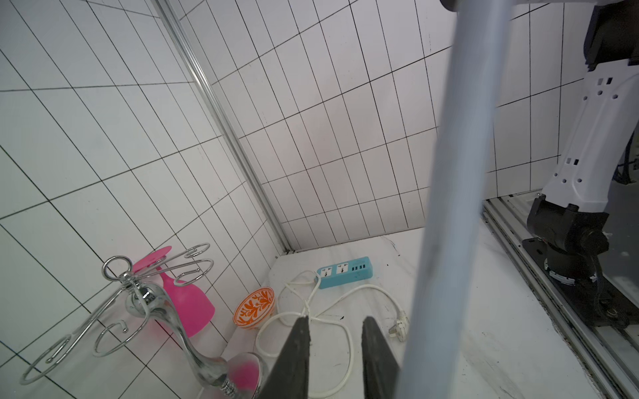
Operator: what depth is the plug near (398, 331) at
Give it in cm.
Robot: approx. 42.6 centimeters
Operator: End effector frame, image vertical: up or down toward the plug near (398, 331)?
Robot: down
Operator: which way to nudge the arm for the plug near (398, 331), left or right
Robot: right
